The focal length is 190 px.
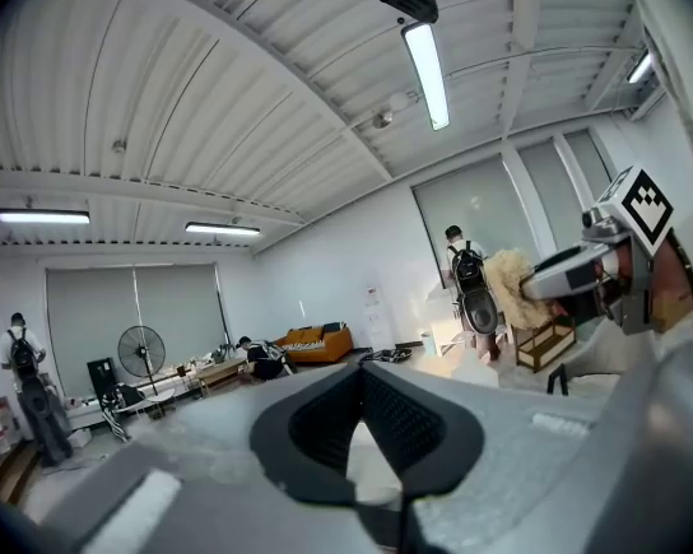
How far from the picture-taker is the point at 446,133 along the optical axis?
1.95m

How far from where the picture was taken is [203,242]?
350.6 centimetres

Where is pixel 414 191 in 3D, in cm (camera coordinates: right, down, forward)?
(109.2, -136.7, 280.3)

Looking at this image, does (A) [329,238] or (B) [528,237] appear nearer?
(B) [528,237]

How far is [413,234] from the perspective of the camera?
9.270 feet

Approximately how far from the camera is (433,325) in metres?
2.34

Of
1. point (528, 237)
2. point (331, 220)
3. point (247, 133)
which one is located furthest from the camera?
point (331, 220)

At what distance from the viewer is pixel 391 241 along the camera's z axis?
9.827 ft

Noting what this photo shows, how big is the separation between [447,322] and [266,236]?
395.5cm

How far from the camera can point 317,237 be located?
12.068 ft

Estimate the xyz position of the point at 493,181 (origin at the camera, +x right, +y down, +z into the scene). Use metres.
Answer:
(2.177, -1.394, 2.209)

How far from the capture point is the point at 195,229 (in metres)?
2.15

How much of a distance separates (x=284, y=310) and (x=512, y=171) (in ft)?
16.30

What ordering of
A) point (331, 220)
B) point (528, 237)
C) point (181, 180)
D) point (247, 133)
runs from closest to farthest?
point (247, 133) < point (181, 180) < point (528, 237) < point (331, 220)

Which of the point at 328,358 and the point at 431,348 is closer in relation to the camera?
the point at 431,348

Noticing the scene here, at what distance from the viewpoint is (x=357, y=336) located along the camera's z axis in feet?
11.37

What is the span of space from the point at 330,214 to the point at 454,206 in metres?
2.15

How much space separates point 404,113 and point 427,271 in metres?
2.13

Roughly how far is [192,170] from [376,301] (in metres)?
2.99

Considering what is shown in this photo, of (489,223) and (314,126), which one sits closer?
(314,126)

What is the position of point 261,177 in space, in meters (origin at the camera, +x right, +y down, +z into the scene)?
(-1.100, -1.262, 2.182)

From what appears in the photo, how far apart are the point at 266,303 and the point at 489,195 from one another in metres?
5.02

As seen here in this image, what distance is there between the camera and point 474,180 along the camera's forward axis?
2346 millimetres
